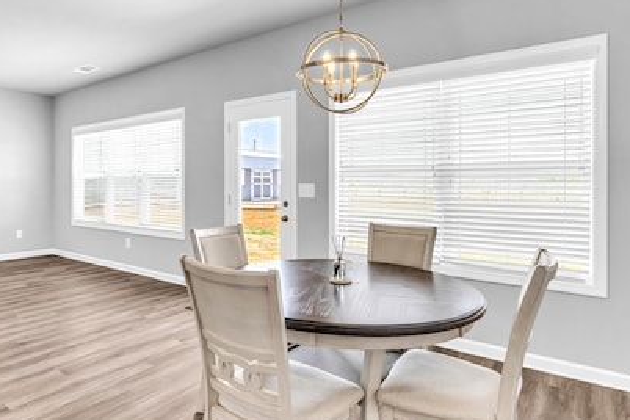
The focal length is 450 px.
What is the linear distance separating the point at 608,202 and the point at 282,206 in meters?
2.52

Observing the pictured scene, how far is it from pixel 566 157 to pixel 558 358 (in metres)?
1.29

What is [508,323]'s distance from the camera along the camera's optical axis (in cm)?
335

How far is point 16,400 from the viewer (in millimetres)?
2468

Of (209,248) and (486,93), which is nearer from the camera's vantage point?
(209,248)

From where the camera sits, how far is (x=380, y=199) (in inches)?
150

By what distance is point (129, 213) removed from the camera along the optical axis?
5.96m

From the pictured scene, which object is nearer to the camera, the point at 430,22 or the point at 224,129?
the point at 430,22

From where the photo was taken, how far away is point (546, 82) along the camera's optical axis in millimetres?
3110

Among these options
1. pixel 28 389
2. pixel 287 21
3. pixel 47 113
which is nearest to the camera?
pixel 28 389

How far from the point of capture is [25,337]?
3.41 meters

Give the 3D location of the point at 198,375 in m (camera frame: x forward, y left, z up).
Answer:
(2.91, 0.77, -1.06)

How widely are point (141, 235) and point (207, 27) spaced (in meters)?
2.97

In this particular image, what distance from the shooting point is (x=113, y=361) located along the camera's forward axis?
3.08 meters

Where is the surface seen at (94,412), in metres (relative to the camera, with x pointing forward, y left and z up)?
(2.40, 1.21, -1.11)

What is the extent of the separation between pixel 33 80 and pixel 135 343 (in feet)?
15.5

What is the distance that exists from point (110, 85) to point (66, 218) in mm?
2418

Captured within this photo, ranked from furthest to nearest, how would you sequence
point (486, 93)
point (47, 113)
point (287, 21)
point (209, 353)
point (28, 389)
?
point (47, 113), point (287, 21), point (486, 93), point (28, 389), point (209, 353)

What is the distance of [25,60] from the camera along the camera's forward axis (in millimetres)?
4959

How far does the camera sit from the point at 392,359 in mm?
2279

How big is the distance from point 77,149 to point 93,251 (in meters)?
1.66

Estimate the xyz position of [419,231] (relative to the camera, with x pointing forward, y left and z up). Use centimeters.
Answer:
(287, -62, -12)
